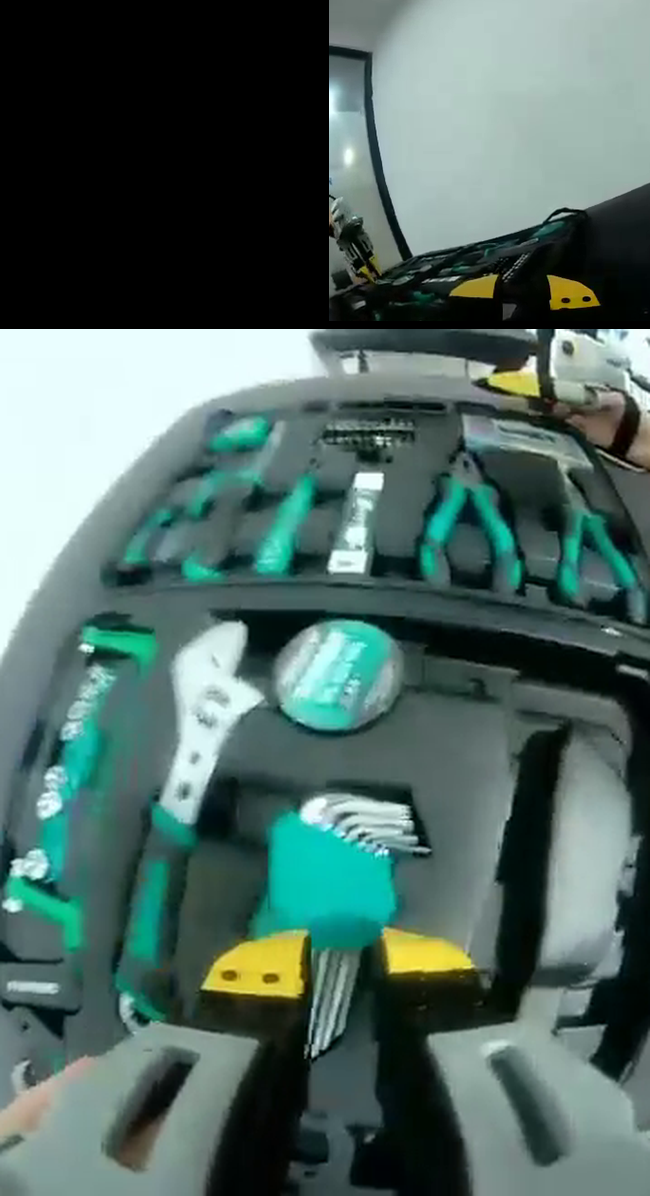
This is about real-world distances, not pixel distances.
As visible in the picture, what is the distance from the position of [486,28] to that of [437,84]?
308 millimetres

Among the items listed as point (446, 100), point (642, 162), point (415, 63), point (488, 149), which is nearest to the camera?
point (642, 162)

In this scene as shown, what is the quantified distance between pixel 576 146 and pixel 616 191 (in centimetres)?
16.6

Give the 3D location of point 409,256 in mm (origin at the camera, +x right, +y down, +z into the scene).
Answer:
(-482, 523, 987)

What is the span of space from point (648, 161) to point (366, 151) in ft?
4.50

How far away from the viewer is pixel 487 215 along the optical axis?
26.94 inches

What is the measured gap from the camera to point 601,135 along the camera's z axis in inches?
18.56

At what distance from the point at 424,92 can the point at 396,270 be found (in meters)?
0.72

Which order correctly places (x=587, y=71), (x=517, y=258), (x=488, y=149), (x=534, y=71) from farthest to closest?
(x=488, y=149), (x=534, y=71), (x=587, y=71), (x=517, y=258)

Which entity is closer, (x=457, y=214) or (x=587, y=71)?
(x=587, y=71)

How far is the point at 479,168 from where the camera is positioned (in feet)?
2.28

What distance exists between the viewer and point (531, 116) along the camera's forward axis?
1.905 feet

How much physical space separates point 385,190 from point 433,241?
1.464 feet

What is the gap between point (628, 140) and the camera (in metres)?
0.43

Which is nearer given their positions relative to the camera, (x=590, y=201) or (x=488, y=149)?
(x=590, y=201)

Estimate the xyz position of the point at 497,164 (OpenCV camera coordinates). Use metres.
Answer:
(0.026, 0.014, 0.653)

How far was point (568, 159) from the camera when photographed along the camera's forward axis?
52.5cm

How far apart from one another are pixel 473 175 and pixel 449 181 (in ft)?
0.42

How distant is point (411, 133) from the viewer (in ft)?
3.00

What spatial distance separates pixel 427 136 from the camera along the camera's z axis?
84.3 centimetres

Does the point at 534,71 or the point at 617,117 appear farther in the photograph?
the point at 534,71

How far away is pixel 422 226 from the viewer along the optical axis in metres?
0.91

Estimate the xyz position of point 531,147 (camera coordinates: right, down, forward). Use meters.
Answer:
(0.124, -0.039, 0.585)
